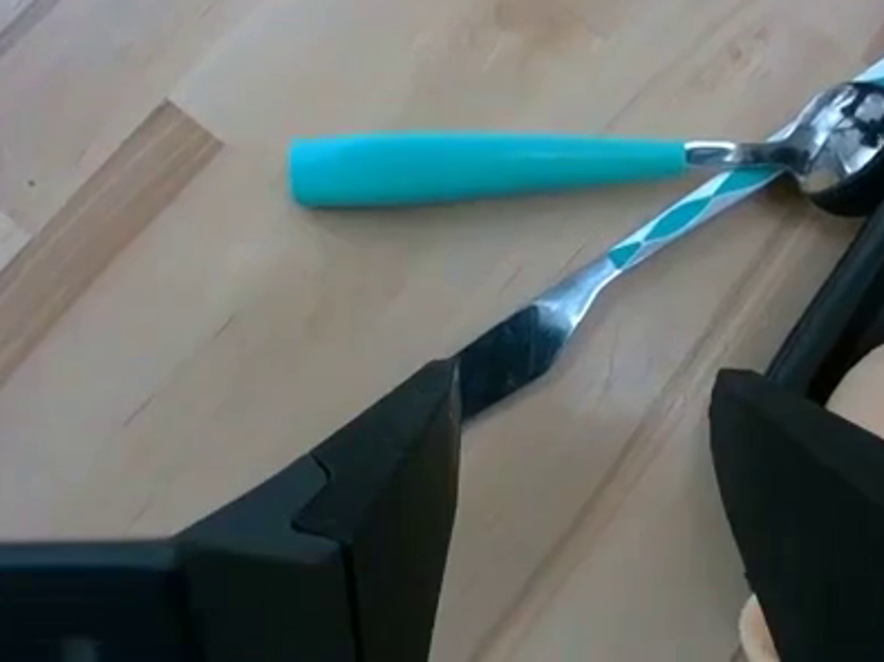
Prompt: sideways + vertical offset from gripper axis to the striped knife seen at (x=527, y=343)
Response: left: 0.9 centimetres, down: 3.4 centimetres

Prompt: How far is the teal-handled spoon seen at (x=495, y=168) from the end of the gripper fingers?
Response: around 10.5 centimetres

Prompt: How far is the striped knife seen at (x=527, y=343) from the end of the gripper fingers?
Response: around 9.3 centimetres

